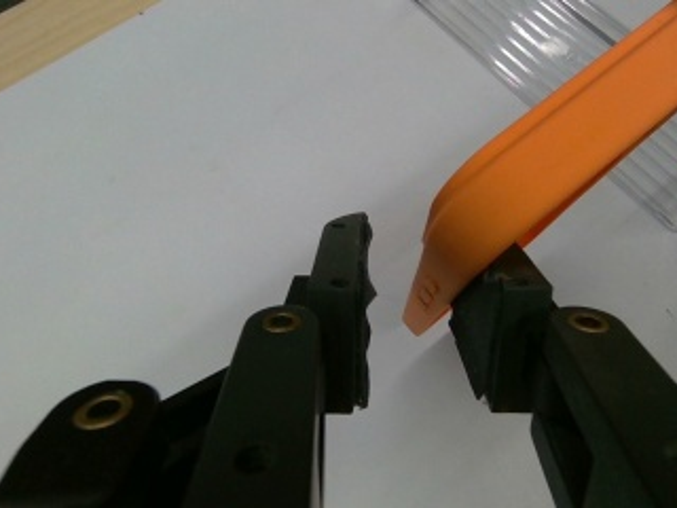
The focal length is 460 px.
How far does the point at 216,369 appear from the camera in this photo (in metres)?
0.252

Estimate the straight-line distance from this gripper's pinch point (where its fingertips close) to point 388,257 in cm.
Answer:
15.3

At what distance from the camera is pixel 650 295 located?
0.238m

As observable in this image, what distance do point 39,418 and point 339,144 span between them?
0.733ft

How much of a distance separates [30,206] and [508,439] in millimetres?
309

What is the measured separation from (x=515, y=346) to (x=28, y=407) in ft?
0.892

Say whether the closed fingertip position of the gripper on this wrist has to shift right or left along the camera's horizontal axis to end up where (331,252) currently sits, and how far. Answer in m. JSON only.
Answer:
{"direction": "left", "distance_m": 0.022}

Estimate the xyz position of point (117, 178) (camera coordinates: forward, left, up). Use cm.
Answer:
(29.9, 13.7, 4.7)

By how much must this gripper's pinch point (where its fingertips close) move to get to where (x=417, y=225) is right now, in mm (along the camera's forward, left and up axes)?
(157, -27, 19)

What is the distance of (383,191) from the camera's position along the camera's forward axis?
276 mm

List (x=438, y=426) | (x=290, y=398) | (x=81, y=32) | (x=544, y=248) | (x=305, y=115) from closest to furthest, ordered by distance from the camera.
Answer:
1. (x=290, y=398)
2. (x=438, y=426)
3. (x=544, y=248)
4. (x=305, y=115)
5. (x=81, y=32)

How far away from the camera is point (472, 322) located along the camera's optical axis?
0.085 metres

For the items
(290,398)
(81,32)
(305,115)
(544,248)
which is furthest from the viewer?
(81,32)

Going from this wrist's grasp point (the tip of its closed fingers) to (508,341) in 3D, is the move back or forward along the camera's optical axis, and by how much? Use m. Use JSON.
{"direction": "back", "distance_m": 0.033}

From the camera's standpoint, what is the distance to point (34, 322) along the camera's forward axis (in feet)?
0.895

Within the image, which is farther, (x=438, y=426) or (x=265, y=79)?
(x=265, y=79)

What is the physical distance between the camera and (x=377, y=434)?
231mm

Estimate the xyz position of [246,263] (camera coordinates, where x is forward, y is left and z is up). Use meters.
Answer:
(0.271, 0.052, -0.005)

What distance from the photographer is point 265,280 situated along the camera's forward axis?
26.6 centimetres

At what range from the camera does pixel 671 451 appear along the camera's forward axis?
47 millimetres

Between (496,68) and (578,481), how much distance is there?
0.289m

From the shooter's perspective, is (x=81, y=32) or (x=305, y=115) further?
(x=81, y=32)

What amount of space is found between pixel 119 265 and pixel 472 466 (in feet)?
0.735

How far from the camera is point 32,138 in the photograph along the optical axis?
1.037ft

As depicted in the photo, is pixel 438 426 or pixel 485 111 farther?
pixel 485 111

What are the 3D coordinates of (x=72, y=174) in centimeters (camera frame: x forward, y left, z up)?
(30.3, 16.6, 5.0)

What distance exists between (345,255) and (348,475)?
17.4 centimetres
